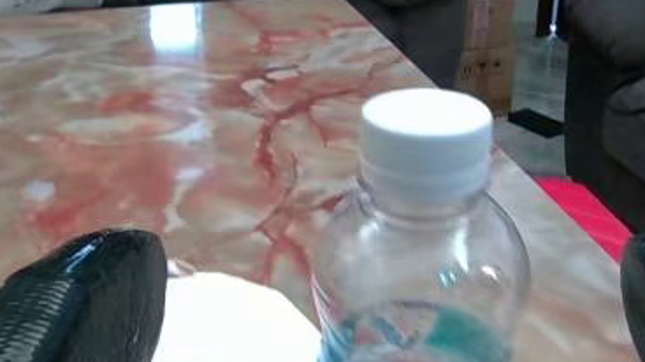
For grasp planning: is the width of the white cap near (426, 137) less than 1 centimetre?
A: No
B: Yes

A: No

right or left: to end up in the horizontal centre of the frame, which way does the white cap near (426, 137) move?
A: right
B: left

B: left

